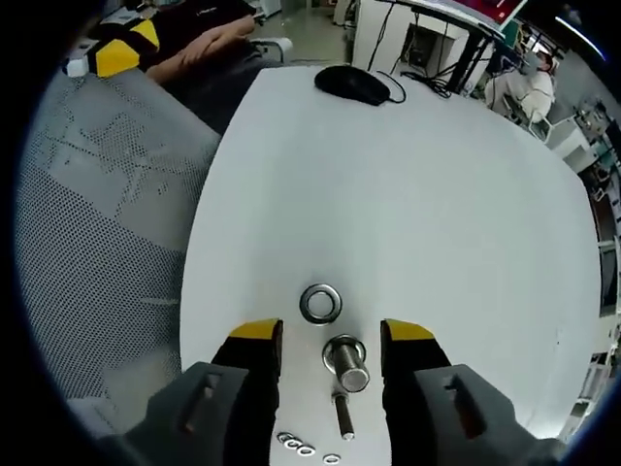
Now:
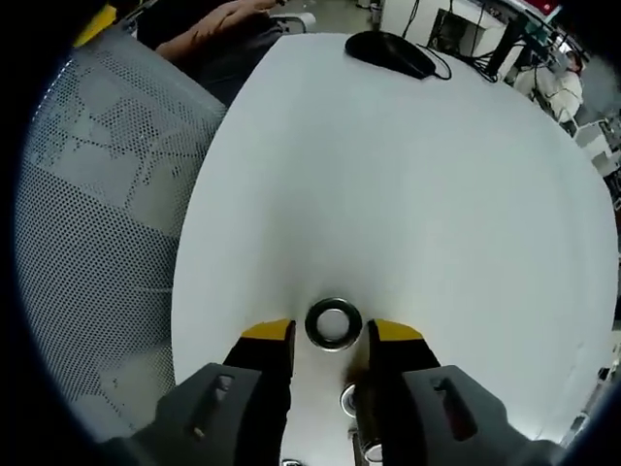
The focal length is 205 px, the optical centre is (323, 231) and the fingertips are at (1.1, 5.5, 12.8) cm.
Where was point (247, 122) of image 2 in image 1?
[238, 150]
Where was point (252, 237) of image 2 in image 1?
[249, 244]
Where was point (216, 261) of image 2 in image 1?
[219, 267]
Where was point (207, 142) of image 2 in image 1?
[205, 166]
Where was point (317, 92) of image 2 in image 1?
[291, 125]
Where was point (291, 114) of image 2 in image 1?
[272, 144]
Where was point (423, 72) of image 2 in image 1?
[378, 99]
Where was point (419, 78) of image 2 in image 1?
[376, 104]
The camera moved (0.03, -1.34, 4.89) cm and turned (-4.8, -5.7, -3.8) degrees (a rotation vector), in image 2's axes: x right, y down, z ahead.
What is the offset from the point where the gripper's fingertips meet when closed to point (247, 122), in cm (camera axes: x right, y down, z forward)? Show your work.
In image 1: (238, 150)
Lens distortion: large, but it has little effect on this depth
With the camera's turn undone = (238, 150) rotated by (4.8, 5.7, 3.8) degrees = (264, 128)
Shift in x = 264 − 247 = 17 px
Pixels from centre = 264 − 323 = -59 px
Depth = (focal length × move right − pixels from centre × move ahead) / shift = (205 × 0.03 − (-59) × 4.89) / 17 = (6.15 − (-288.51)) / 17 = 294.66 / 17 = 17.3 cm
Right of the camera ≈ -7.6 cm
Down from the camera ≈ -10.9 cm
From the fingertips = (right, down, depth) − fingertips = (-7.6, -10.9, 17.3) − (1.1, 5.5, 12.8) = (-8.7, -16.4, 4.5) cm
If I closed now, would that point be between the fingertips? no
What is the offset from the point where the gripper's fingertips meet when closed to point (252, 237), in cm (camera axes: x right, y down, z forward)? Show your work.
In image 1: (249, 244)
Lens distortion: too large to triangulate
Depth by eye ≈ 14.0 cm
Right of the camera ≈ -5.0 cm
Down from the camera ≈ 0.4 cm
From the fingertips = (right, down, depth) − fingertips = (-5.0, 0.4, 14.0) − (1.1, 5.5, 12.8) = (-6.1, -5.1, 1.2) cm
If I closed now, would that point be between the fingertips? no
